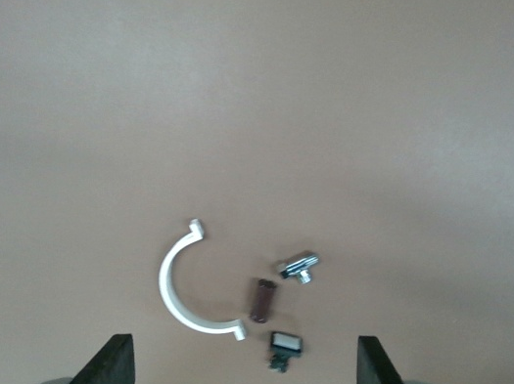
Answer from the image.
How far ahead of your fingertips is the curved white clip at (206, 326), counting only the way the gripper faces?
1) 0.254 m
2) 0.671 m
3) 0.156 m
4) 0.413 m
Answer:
4
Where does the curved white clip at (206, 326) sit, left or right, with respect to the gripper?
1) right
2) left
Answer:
2
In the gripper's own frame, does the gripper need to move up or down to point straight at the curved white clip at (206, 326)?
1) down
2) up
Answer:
1
